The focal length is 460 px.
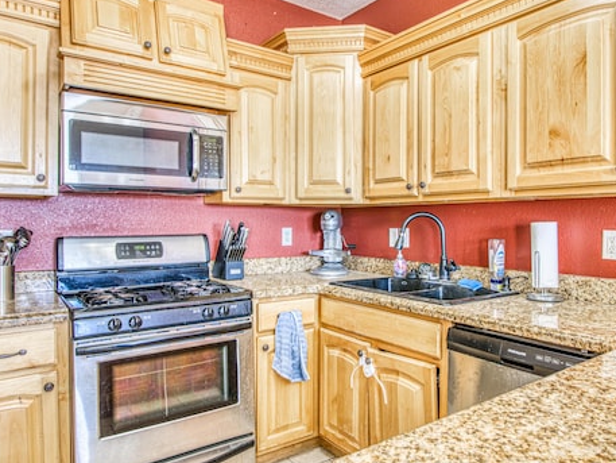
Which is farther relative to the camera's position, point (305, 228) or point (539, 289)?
point (305, 228)

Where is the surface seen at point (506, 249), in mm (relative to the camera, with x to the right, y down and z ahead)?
(967, 85, 2155)

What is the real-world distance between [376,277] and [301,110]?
1.08m

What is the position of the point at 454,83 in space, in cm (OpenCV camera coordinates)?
(68, -68, 204)

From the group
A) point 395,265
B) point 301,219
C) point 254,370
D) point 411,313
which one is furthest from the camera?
point 301,219

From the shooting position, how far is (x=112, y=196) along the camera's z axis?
8.12ft

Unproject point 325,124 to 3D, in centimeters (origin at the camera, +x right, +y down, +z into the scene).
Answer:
(11, -62, 263)

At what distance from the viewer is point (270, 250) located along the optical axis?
117 inches

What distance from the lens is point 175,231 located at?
8.70 ft

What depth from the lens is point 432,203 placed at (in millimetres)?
2295

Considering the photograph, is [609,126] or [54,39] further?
[54,39]

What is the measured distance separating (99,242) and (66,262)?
0.17 metres

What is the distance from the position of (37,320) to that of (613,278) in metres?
2.22

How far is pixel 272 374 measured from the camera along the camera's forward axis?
7.46ft

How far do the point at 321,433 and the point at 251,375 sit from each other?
56cm

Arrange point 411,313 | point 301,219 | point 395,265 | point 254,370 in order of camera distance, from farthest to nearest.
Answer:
point 301,219 > point 395,265 > point 254,370 > point 411,313

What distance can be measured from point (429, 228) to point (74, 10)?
2.01 metres

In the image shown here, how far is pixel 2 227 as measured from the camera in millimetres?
2223

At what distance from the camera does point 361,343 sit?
2.10 meters

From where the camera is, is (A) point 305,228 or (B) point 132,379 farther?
(A) point 305,228

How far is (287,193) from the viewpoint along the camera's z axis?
2689 millimetres

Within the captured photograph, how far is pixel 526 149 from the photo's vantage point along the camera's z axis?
5.74 ft

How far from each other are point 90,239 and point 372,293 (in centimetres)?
142
